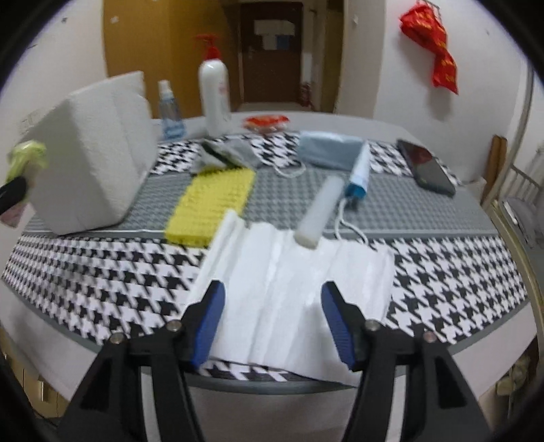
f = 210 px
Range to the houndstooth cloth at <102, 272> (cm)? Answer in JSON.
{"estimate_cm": 15.5}
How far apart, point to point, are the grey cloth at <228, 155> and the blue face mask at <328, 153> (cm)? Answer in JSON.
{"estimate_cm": 12.6}
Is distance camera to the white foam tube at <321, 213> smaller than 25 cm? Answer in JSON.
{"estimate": true}
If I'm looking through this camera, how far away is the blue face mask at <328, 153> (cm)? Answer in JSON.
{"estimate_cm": 24.8}
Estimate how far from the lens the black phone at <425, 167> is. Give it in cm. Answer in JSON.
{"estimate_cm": 26.5}
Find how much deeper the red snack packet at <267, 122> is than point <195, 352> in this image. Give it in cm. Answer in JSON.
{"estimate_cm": 26.6}
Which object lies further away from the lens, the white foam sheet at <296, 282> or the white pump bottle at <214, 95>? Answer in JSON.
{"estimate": "white pump bottle"}
